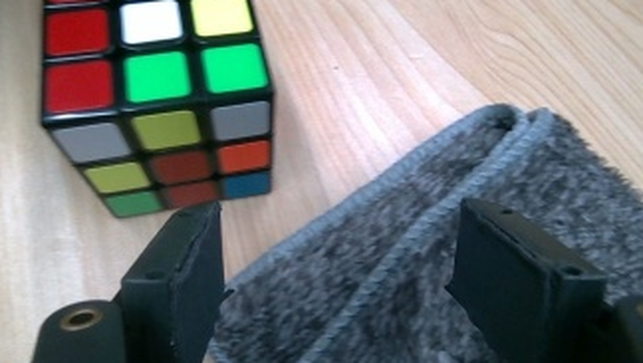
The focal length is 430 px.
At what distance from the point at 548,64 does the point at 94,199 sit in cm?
20.1

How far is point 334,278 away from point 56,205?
0.328 feet

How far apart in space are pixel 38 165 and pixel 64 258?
1.51 inches

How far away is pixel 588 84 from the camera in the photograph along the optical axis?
20.0 cm

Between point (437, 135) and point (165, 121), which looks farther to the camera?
point (437, 135)

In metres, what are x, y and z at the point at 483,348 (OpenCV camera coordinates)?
(0.045, 0.046, 0.119)

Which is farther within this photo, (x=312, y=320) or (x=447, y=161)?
(x=447, y=161)

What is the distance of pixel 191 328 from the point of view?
72mm

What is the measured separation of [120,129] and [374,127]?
100 millimetres

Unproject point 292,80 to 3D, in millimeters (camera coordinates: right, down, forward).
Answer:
(-12, -42, 182)

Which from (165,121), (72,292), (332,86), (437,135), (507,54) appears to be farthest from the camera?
(507,54)

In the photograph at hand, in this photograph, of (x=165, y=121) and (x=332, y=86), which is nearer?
(x=165, y=121)

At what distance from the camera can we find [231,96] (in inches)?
4.23

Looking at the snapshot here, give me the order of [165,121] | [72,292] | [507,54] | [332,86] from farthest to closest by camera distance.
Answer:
1. [507,54]
2. [332,86]
3. [72,292]
4. [165,121]

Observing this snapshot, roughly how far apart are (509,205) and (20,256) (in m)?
0.159

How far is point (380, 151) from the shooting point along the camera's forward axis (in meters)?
0.170

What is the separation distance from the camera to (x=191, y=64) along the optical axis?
10.9 cm

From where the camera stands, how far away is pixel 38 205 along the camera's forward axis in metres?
0.144

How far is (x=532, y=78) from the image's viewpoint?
0.650ft

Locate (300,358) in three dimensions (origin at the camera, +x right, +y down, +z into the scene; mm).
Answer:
(-5, 46, 111)

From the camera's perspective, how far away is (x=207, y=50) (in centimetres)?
11.1

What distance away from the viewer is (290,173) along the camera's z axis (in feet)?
0.530

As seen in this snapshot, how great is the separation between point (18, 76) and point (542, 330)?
0.196 meters
